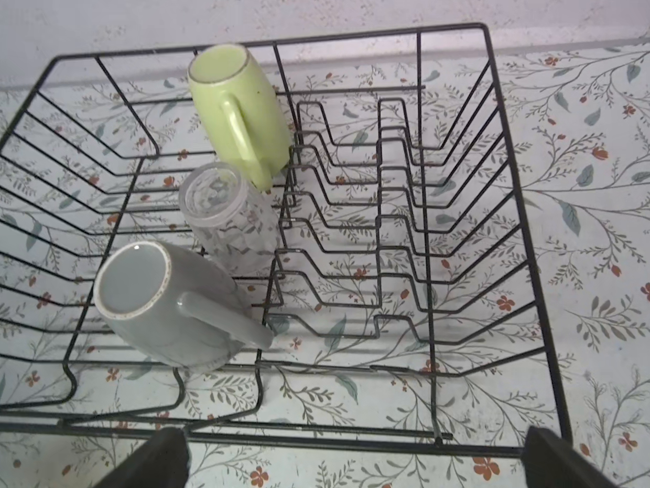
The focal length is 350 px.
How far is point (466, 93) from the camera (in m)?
0.449
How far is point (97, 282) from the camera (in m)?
0.230
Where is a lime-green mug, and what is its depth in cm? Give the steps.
Position in the image: (233, 93)
Edge pixels: (206, 132), (278, 103)
Size in pixels = sqrt((278 - 206)**2 + (132 - 103)**2) = 78 px
Real size ~ 7.4 cm
Distance from the camera = focal length * real size / size in pixels = 350 * 7.4 / 78 = 33.2 cm
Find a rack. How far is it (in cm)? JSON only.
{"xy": [397, 298], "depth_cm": 34.1}
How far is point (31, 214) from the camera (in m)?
0.444
